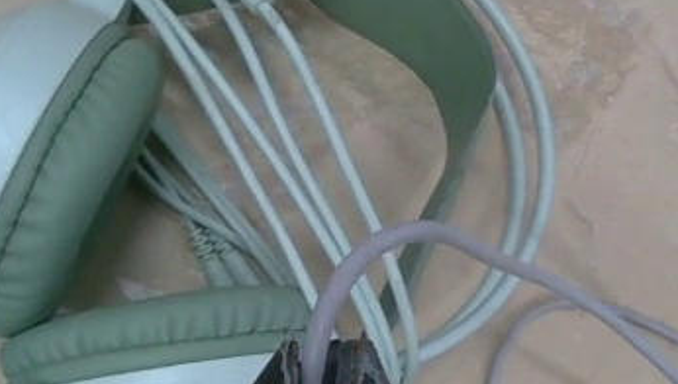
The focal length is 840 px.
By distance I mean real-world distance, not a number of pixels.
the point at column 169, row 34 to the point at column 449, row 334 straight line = 13.1 cm.
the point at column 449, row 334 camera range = 27.9 cm.
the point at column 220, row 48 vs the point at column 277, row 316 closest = The point at column 277, row 316.
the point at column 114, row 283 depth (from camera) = 31.0 cm.
